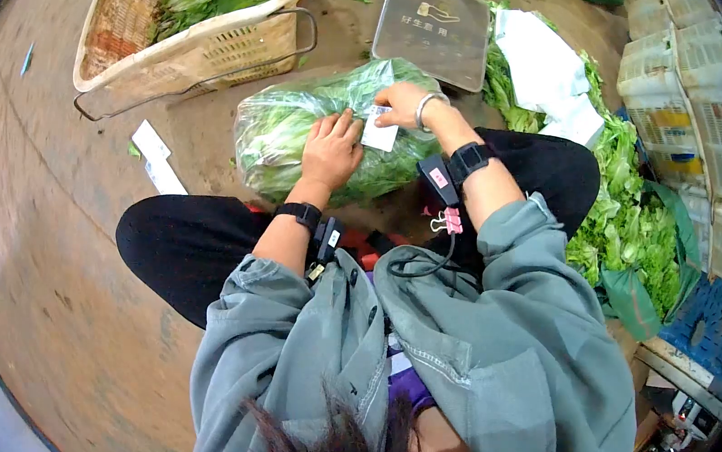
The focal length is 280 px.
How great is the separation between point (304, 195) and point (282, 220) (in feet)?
0.174

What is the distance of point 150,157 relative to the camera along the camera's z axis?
0.604m

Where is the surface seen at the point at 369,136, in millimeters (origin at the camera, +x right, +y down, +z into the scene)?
(14, -144, 435)

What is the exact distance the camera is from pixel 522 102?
677 mm

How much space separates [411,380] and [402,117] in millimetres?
321

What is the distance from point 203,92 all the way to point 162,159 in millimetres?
219

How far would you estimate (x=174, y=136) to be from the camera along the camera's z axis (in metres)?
0.610

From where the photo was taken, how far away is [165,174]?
62.0cm

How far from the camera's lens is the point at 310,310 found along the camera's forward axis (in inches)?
10.08

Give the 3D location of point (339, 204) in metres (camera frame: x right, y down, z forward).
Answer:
(-0.037, -0.038, 0.484)

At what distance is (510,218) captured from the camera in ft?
0.938

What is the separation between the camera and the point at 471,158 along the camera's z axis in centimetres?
31.7

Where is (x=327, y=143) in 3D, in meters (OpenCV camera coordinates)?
(-0.051, -0.126, 0.409)

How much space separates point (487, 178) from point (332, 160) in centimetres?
22.5

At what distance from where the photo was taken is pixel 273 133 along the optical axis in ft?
1.393

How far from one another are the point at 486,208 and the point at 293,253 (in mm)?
245

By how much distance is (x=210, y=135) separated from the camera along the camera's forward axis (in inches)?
24.92
